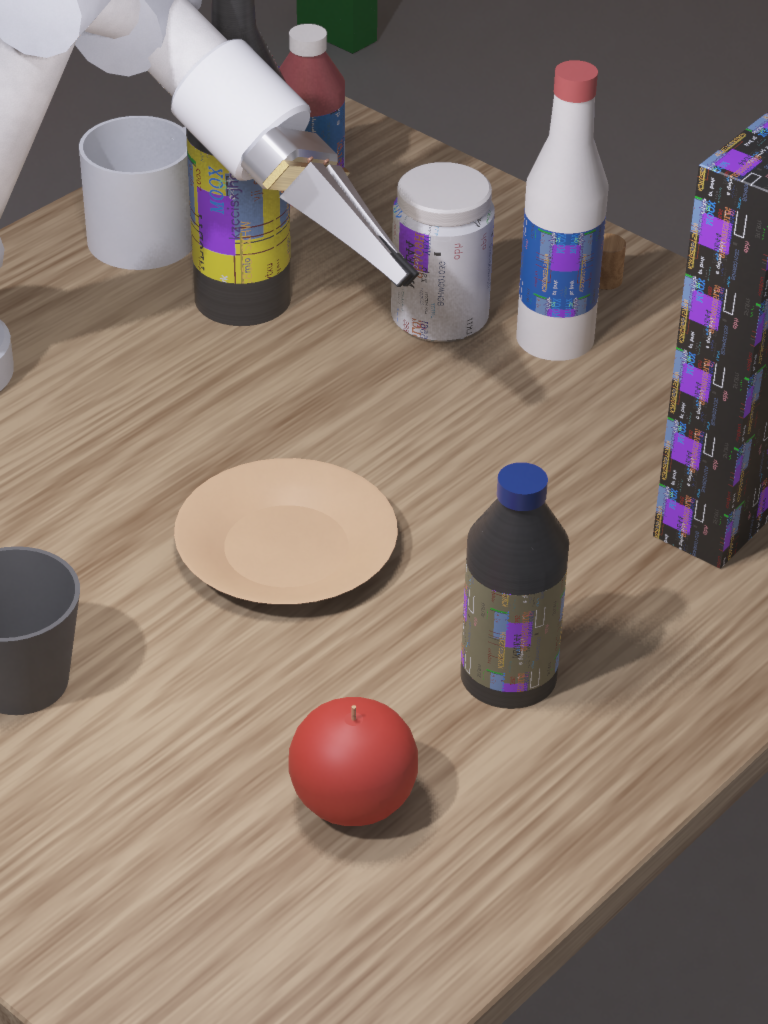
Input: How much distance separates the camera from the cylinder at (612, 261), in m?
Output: 1.73 metres.
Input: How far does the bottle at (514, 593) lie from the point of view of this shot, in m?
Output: 1.33 metres.
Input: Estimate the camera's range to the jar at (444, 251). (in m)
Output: 1.63 metres.
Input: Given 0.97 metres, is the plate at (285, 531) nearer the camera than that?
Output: Nope.
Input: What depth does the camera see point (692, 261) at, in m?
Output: 1.37 metres.
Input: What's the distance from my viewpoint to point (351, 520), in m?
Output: 1.52 metres.
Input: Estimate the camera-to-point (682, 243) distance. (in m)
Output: 3.49 metres.
